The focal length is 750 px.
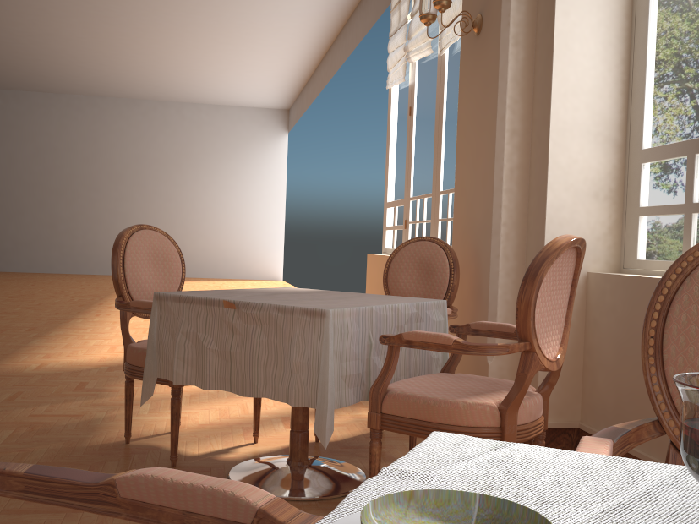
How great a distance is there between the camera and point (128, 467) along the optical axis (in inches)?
111

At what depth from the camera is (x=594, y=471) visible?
674mm

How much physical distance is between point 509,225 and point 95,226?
14885mm

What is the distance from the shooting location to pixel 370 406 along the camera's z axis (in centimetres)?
233

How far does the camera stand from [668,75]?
2.96m

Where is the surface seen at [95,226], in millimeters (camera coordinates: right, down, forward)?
(-5720, -807, 16734)

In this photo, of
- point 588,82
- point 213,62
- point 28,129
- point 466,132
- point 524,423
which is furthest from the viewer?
point 28,129

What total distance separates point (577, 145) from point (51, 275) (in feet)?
48.2

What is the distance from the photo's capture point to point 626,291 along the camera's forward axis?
9.53 feet

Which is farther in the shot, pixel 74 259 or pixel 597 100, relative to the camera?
pixel 74 259

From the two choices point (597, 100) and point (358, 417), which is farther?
point (358, 417)

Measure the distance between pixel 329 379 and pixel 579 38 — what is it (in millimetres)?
1896

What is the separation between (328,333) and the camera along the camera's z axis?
223 cm

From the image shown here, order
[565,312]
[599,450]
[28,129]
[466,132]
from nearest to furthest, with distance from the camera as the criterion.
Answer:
[599,450] → [565,312] → [466,132] → [28,129]

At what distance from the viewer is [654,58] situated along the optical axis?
3055mm

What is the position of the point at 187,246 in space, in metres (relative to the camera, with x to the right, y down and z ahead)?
(-3.73, -0.36, 17.14)

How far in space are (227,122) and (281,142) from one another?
1.32 m

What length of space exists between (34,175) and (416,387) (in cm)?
1599

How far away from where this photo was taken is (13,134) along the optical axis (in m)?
16.4

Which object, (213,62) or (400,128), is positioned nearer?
(400,128)

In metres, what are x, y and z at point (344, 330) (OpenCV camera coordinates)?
(-0.02, 0.21, 2.30)

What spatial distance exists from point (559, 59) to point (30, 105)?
1566 cm

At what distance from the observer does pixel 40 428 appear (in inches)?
131
